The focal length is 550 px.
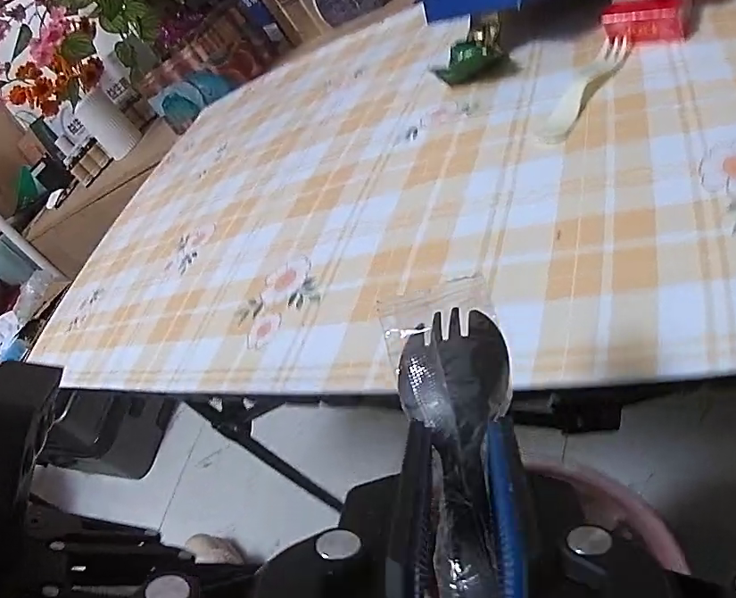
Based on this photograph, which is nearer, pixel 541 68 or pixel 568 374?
pixel 568 374

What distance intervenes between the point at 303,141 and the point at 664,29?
32.4cm

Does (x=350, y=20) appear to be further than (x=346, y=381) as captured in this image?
Yes

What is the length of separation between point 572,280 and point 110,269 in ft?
1.787

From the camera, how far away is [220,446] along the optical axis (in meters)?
1.089

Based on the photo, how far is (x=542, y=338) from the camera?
0.212 meters

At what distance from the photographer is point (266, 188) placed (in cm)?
47.0

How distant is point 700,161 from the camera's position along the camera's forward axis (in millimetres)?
221

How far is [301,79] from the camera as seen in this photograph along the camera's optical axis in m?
0.659

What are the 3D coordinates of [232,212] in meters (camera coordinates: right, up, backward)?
(-0.123, 0.076, -0.480)

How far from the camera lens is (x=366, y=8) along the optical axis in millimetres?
863

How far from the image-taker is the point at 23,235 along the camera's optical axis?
5.451ft

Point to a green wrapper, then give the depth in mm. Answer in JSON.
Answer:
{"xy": [476, 60], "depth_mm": 375}

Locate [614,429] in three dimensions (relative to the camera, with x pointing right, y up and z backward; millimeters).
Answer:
(178, -97, -367)

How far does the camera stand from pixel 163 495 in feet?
3.604

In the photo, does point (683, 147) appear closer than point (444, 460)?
No

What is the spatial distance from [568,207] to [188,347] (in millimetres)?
262

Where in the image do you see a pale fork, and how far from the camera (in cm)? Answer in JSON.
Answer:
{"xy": [583, 90], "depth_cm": 30.7}

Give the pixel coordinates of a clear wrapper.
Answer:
(458, 391)

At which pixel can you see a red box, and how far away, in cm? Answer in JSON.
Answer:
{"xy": [643, 8], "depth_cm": 30.2}

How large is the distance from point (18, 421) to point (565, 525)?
0.167 metres
